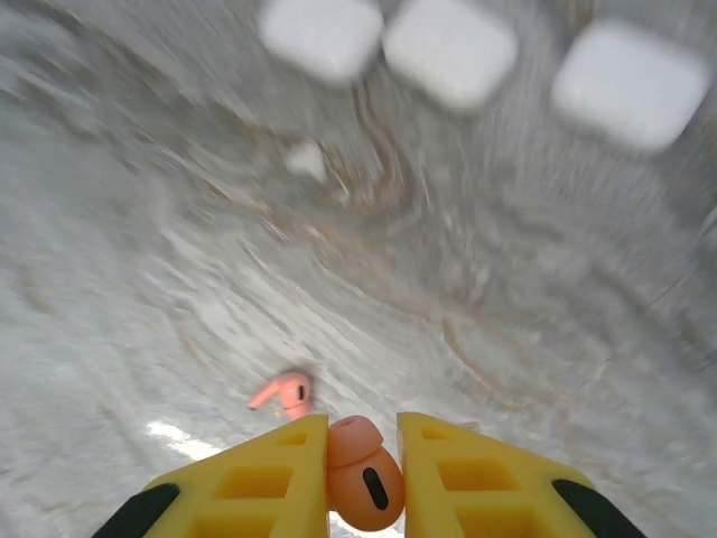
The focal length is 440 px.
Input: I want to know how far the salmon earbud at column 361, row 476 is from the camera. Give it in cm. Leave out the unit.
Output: 8.2
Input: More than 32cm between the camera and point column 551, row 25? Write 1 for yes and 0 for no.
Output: 0
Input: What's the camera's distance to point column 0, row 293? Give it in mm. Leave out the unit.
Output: 242
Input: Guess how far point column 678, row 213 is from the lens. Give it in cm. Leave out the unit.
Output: 19.8
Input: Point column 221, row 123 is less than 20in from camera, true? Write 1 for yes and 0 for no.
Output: 1
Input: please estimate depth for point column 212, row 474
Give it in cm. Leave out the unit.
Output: 6.7
